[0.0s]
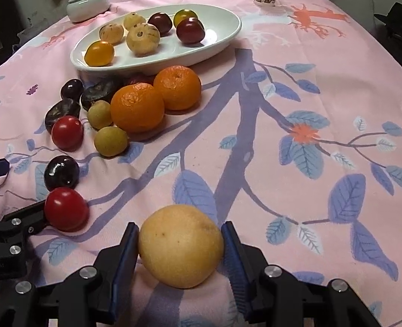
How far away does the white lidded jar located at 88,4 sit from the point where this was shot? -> The camera is separated from the white lidded jar located at 88,4 by 48.7 cm.
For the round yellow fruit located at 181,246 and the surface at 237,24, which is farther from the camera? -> Ranking the round yellow fruit located at 181,246 and the surface at 237,24 by depth, the farther comes out as the surface at 237,24.
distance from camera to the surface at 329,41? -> From the lens, the surface at 329,41 is about 29.0 cm away.
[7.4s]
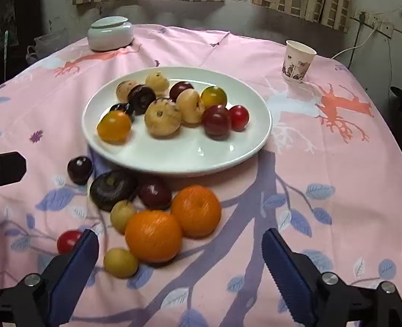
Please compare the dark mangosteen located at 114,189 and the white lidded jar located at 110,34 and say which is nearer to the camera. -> When the dark mangosteen located at 114,189 and the white lidded jar located at 110,34 are compared by distance to the camera, the closer is the dark mangosteen.
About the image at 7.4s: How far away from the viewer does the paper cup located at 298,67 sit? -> The paper cup located at 298,67 sits 44.1 cm from the camera.
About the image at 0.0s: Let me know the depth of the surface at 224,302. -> The range from the camera to the surface at 224,302 is 9.6 cm.
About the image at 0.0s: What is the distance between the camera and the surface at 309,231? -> The surface at 309,231 is at a depth of 13.0 cm.
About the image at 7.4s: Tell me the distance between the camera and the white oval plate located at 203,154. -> The range from the camera to the white oval plate located at 203,154 is 27.4 cm.
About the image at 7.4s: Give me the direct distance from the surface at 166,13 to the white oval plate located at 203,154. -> From the surface at 166,13 to the white oval plate located at 203,154 it is 116.6 cm.
